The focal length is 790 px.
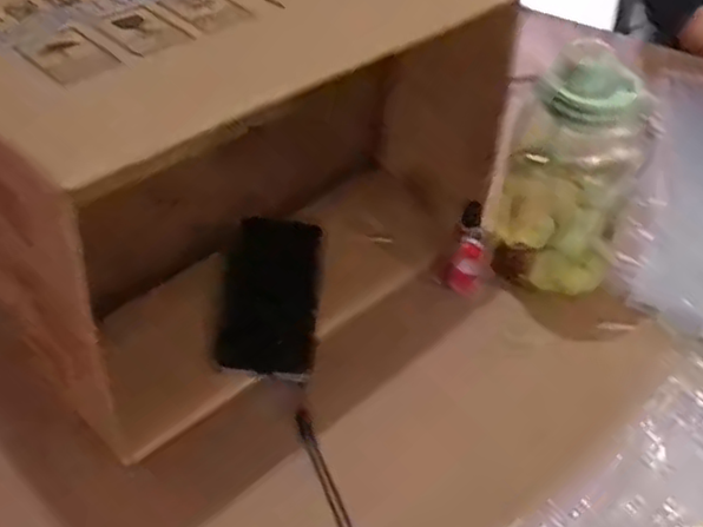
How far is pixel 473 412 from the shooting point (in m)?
0.605

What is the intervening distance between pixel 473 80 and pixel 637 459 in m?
0.340

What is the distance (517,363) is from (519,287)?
0.132 meters

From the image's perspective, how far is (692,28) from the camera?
1119 millimetres

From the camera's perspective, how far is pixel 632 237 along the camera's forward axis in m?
0.767

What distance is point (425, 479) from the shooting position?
1.968 feet

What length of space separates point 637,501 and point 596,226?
23.4cm

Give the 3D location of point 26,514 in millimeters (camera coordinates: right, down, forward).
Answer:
(-282, 219, 698)

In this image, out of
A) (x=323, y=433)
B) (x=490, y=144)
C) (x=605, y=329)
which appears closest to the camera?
(x=323, y=433)

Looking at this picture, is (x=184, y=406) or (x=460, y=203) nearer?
(x=184, y=406)

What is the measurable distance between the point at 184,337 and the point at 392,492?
0.201 meters

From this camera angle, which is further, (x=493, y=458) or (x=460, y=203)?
(x=460, y=203)

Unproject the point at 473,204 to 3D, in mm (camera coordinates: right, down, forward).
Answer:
(112, -54, 724)

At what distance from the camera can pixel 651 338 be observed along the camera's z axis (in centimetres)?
61.7

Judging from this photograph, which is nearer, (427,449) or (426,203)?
(427,449)

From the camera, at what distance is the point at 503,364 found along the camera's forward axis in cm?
61.0

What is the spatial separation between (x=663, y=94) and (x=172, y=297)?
2.061ft

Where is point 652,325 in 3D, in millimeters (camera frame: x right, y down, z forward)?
(240, 50, 622)

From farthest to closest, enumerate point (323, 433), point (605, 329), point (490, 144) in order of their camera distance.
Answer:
point (490, 144) → point (605, 329) → point (323, 433)

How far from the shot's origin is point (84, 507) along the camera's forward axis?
27.78 inches

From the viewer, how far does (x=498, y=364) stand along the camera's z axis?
23.98 inches

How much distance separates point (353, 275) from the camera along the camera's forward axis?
74.0cm

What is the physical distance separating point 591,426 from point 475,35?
0.331 m
